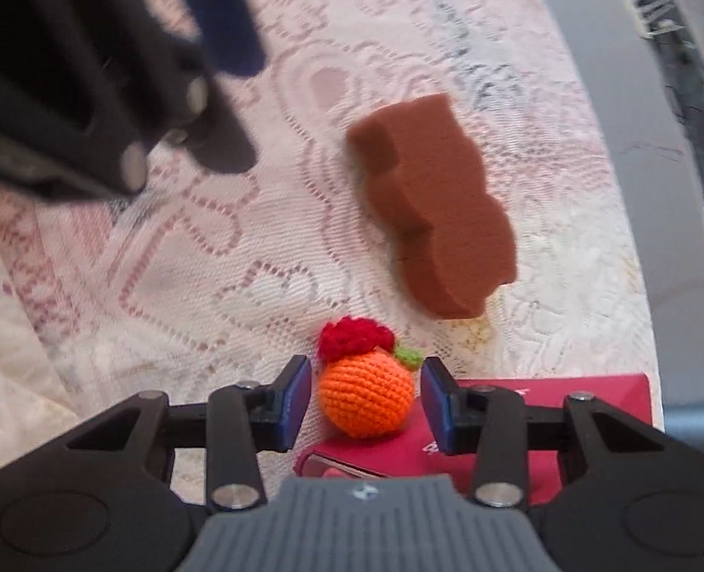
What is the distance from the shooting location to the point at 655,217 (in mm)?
1317

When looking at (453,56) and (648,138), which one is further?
(648,138)

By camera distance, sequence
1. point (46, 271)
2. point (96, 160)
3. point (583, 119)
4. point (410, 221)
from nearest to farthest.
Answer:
point (96, 160), point (46, 271), point (410, 221), point (583, 119)

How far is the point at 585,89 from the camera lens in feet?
4.477

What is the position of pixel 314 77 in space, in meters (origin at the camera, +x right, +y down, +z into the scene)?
(-0.022, -0.117, 0.233)

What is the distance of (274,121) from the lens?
0.214 m

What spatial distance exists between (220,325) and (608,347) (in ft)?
1.229

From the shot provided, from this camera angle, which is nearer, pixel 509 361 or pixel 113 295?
pixel 113 295

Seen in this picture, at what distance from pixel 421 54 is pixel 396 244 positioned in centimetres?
15.8

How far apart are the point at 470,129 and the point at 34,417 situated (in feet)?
1.050

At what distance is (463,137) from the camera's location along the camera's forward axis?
243 millimetres

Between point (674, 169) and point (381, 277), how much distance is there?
1.512 m

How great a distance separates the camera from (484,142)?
1.039ft

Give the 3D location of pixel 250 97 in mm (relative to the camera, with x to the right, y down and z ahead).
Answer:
(-52, -94, 207)

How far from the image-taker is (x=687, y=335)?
1.311m

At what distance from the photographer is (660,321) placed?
4.568 feet

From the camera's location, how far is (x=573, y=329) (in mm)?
353

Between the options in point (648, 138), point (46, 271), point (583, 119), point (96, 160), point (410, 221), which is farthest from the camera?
point (648, 138)

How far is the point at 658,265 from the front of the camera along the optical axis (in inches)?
53.24

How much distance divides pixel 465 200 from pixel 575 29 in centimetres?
158.9

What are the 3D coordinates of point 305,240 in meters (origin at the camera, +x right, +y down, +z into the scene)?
(-0.022, -0.022, 0.215)

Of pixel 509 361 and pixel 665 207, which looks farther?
pixel 665 207

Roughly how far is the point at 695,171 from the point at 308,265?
1.659 meters
